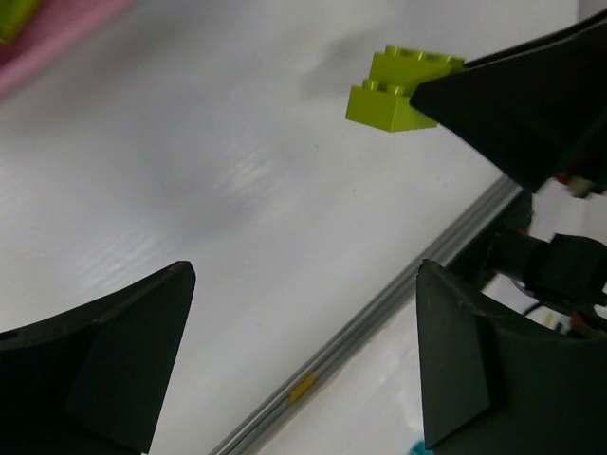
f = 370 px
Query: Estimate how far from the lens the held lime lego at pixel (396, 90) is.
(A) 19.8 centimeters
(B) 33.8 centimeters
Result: A
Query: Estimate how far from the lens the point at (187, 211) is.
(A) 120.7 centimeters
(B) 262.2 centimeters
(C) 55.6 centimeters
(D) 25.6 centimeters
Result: D
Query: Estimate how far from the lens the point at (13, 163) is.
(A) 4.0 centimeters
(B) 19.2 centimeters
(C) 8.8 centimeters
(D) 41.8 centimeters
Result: B
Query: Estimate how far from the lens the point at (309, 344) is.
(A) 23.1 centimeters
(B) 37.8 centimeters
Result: B
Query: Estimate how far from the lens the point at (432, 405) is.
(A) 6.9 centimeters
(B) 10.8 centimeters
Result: B
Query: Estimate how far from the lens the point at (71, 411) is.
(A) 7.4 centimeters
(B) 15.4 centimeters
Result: A
